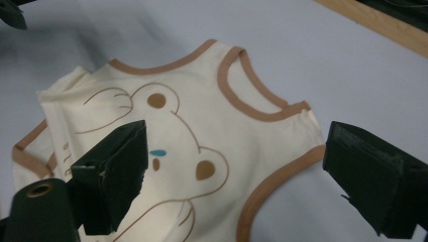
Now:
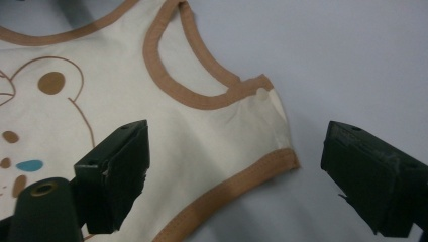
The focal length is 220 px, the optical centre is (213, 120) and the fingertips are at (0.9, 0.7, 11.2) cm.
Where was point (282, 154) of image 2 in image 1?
[320, 149]
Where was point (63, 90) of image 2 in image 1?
[165, 105]
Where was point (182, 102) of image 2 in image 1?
[251, 116]
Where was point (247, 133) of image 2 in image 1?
[298, 136]
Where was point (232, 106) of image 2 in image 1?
[286, 120]
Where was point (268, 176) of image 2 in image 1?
[310, 163]
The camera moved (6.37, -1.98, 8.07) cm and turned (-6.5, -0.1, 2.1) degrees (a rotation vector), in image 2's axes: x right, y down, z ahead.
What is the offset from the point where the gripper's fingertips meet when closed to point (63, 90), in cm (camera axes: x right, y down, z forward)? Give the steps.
Same point in image 1: (165, 105)
Lens distortion: small
Without the rotation = (165, 105) rotated by (6.5, 0.1, -2.1) degrees = (164, 81)
Shift in x = 164 - 63 = 101 px
Pixels from centre = 164 - 213 = -49 px
Depth = (focal length · move right - pixels from centre · move ahead) / shift = (220 · 6.37 - (-49) · 8.07) / 101 = (1401.4 - (-395.43)) / 101 = 1796.83 / 101 = 17.8 cm
Right of the camera ≈ -12.3 cm
Down from the camera ≈ -2.5 cm
Offset = (right, down, depth) - fingertips = (-12.3, -2.5, 17.8) - (0.9, 0.7, 11.2) = (-13.2, -3.2, 6.6) cm
Between the fingers? no
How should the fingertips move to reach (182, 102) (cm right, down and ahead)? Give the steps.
Same point in image 1: (251, 116)
Lens distortion: small
Without the rotation = (251, 116) rotated by (6.5, 0.1, -2.1) degrees = (251, 89)
Shift in x = 251 - 182 = 69 px
Pixels from centre = 251 - 213 = 38 px
Depth = (focal length · move right - pixels from centre · move ahead) / shift = (220 · 6.37 - 38 · 8.07) / 69 = (1401.4 - 306.66) / 69 = 1094.74 / 69 = 15.9 cm
Right of the camera = (x - centre x) · depth / focal length = (182 - 213) · 15.9 / 220 = -2.2 cm
Down from the camera = (y - centre y) · depth / focal length = (102 - 120) · 15.9 / 220 = -1.3 cm
Offset = (right, down, depth) - fingertips = (-2.2, -1.3, 15.9) - (0.9, 0.7, 11.2) = (-3.1, -2.0, 4.7) cm
Between the fingers? no
